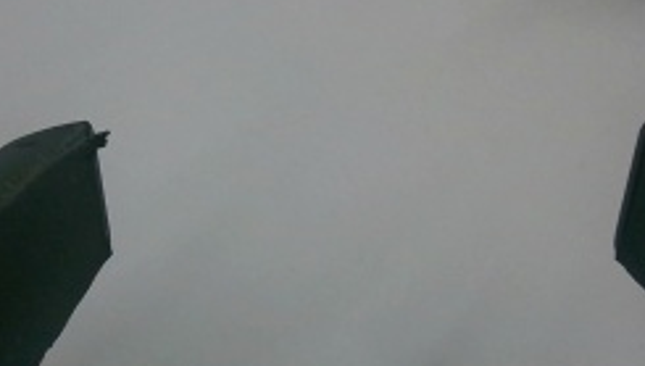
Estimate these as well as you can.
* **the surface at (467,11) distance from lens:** 305mm
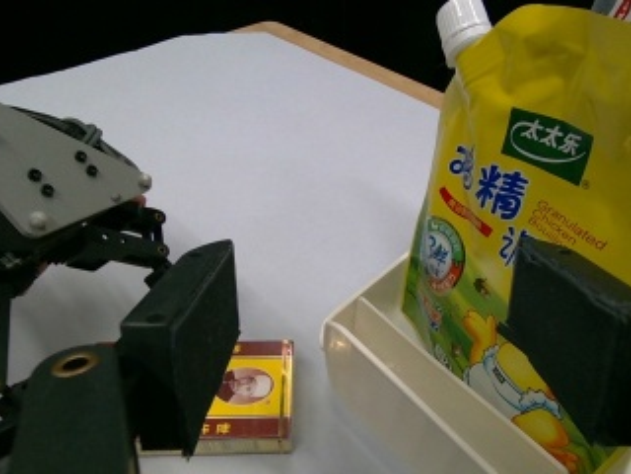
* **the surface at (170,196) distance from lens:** 398mm
